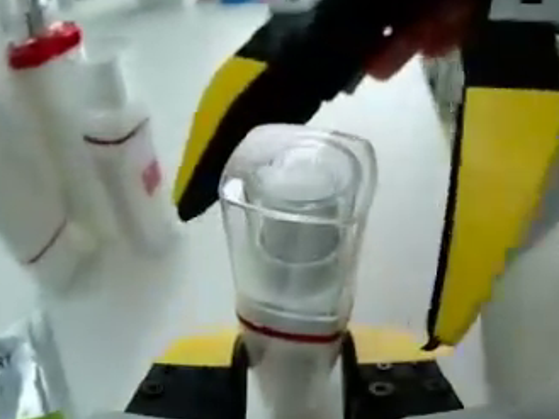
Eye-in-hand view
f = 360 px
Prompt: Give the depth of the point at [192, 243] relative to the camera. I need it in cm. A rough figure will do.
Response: It's about 21 cm away.

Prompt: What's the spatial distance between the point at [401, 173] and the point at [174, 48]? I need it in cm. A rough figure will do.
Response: Approximately 40 cm.

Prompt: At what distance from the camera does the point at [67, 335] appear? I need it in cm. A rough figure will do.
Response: I'd estimate 16 cm.

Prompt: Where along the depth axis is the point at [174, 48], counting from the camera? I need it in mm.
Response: Approximately 487 mm.

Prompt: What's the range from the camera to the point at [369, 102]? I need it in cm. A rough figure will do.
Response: The point at [369, 102] sits about 35 cm away.

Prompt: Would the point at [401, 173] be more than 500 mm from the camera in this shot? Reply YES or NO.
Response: NO.

